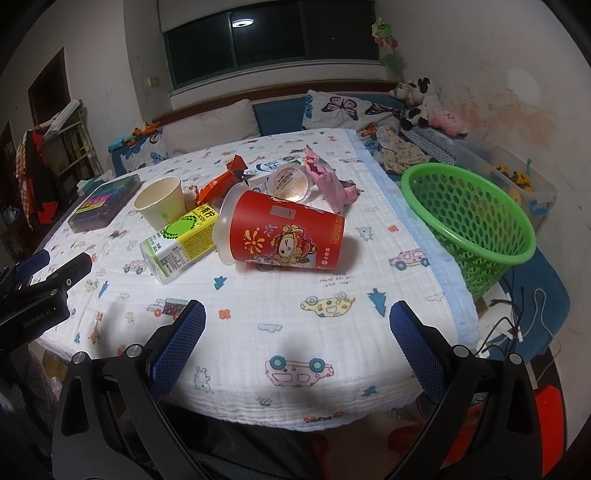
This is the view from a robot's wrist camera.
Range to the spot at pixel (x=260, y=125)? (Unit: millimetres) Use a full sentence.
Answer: Measured from the camera, the spot at pixel (x=260, y=125) is 1280 mm away.
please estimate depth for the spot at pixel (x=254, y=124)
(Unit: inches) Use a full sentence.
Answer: The distance from the camera to the spot at pixel (x=254, y=124) is 48 in.
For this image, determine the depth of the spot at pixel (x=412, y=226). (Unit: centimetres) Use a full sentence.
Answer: The spot at pixel (x=412, y=226) has a depth from the camera of 27 cm.
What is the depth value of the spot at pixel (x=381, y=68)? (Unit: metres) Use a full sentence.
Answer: The range from the camera to the spot at pixel (x=381, y=68) is 1.58 m.
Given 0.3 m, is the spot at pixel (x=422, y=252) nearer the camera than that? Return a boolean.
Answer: true
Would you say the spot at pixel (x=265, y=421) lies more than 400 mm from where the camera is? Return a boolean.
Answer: false
